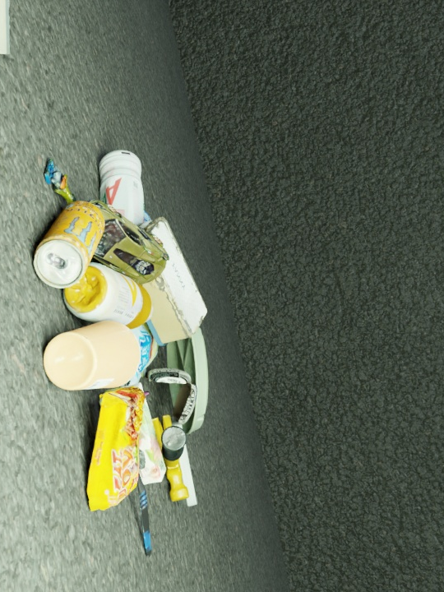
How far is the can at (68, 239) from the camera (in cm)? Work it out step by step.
Edges: (96, 205), (44, 283)
Real size across the line of sight ≈ 10.6 cm
Size in pixels = √((96 − 44)² + (283 − 205)²) = 94 px
Focal length ≈ 750 px
Depth = focal length × real size / size in pixels = 750 × 10.6 / 94 = 84.6 cm
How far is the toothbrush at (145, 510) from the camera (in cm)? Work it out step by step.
Edges: (140, 452), (149, 555)
Real size across the line of sight ≈ 12.9 cm
Size in pixels = √((149 − 140)² + (555 − 452)²) = 103 px
Depth = focal length × real size / size in pixels = 750 × 12.9 / 103 = 93.9 cm
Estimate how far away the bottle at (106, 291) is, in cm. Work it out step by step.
Edges: (66, 287), (141, 325)
Real size across the line of sight ≈ 10.5 cm
Size in pixels = √((141 − 66)² + (325 − 287)²) = 84 px
Depth = focal length × real size / size in pixels = 750 × 10.5 / 84 = 93.8 cm
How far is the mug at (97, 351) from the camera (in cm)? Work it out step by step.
Edges: (43, 355), (140, 355)
Real size across the line of sight ≈ 10.5 cm
Size in pixels = 140 − 43 = 97 px
Depth = focal length × real size / size in pixels = 750 × 10.5 / 97 = 81.2 cm
